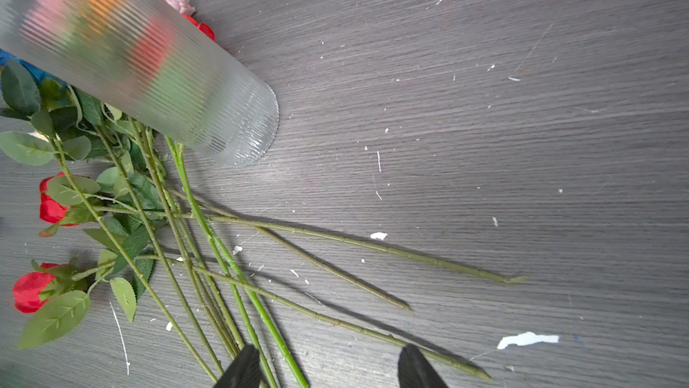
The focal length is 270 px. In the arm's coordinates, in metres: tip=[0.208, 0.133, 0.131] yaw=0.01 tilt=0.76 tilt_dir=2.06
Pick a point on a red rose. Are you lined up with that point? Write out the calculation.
Red rose: at (32, 283)
Going straight down, the gripper lands at: (394, 303)
Gap right in the image ≈ -0.378 m
Gap up in the image ≈ 0.010 m
Image right, in the arm's axes = (cos(yaw), sin(yaw)) = (cos(0.01), sin(0.01)) = (1.000, 0.010)
Image up, in the arm's axes = (-sin(yaw), cos(yaw)) = (-0.010, 1.000)
Move = gap right * image right + gap up * image up = -0.378 * (1.000, 0.010) + 0.010 * (-0.010, 1.000) = (-0.378, 0.006) m
Goal = tip + move = (0.208, 0.133) + (-0.378, 0.006) = (-0.170, 0.139) m
Distance to move = sqrt((-0.378)^2 + 0.006^2) = 0.378 m
Lined up (within 0.02 m)? 0.378 >= 0.02, so no
